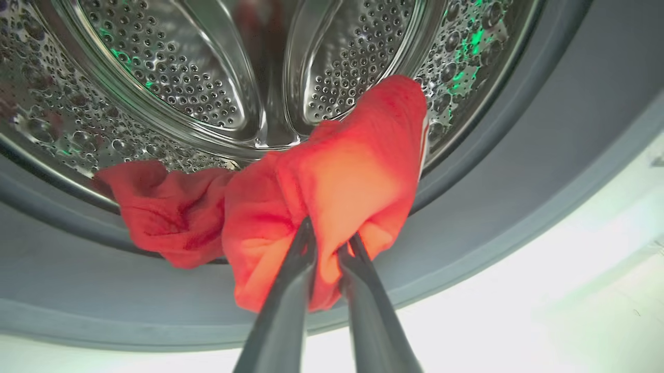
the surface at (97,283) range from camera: 12.3cm
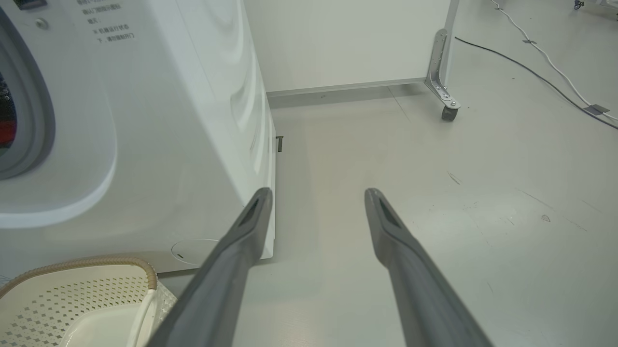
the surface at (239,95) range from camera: 39.0cm
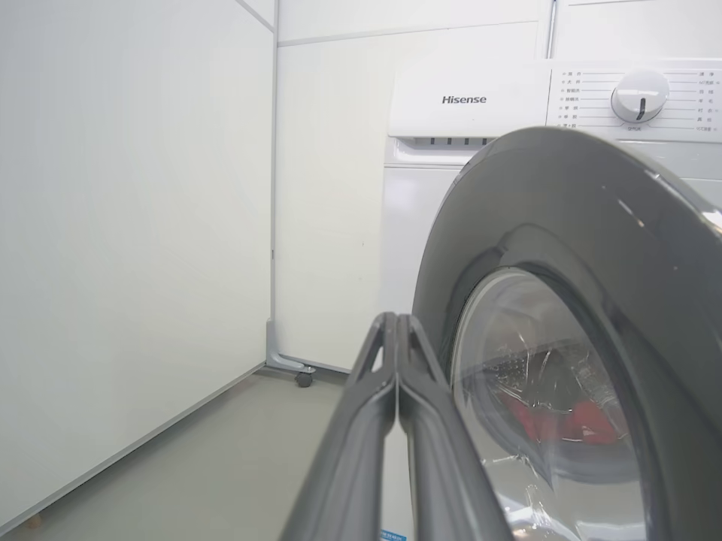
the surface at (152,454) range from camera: 93.6cm
